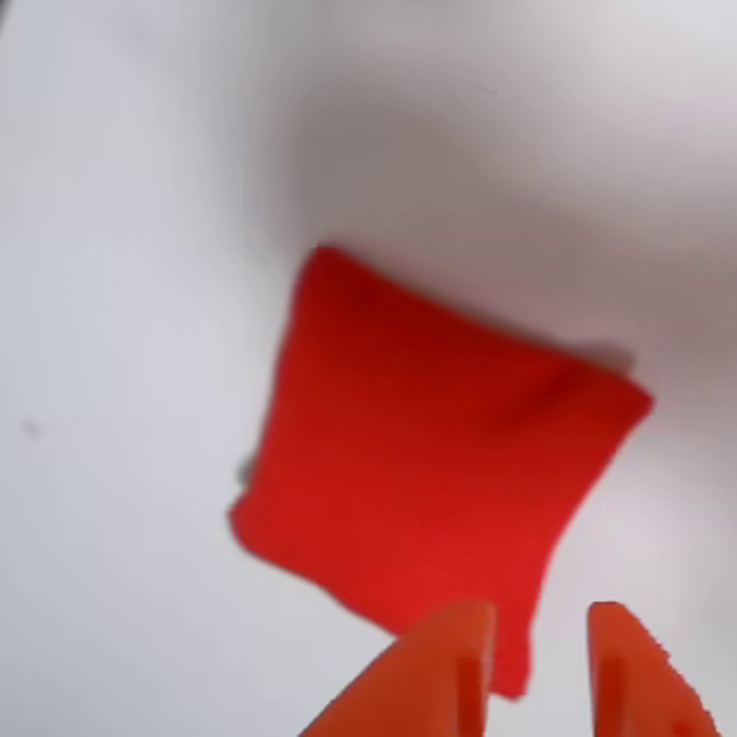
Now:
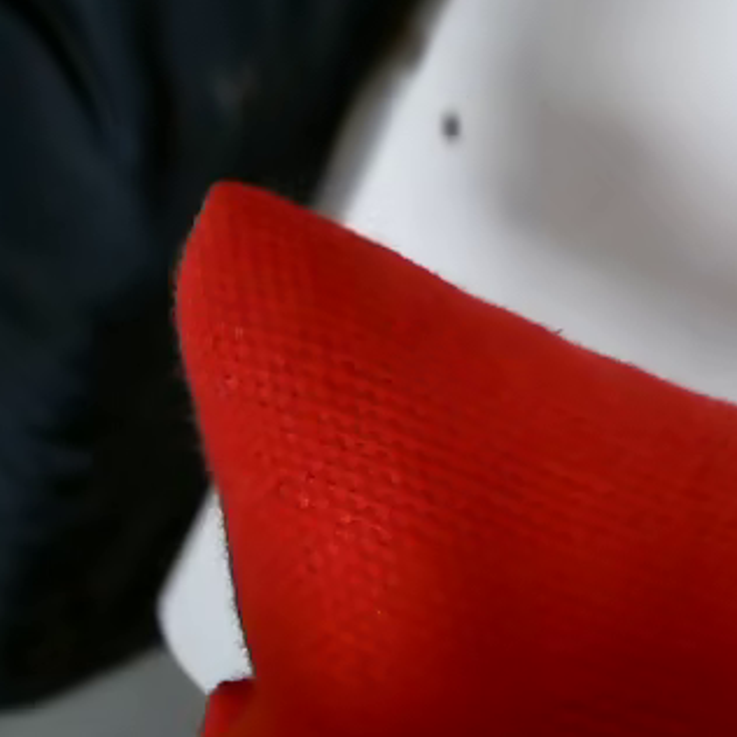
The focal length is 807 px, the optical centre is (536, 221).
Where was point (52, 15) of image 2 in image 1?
out of view
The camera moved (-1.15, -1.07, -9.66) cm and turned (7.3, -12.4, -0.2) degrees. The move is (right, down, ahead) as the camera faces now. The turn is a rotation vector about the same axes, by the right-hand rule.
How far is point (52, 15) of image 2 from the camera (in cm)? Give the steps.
Same point in image 1: out of view, so can't triangulate
Depth ≈ 36.0 cm
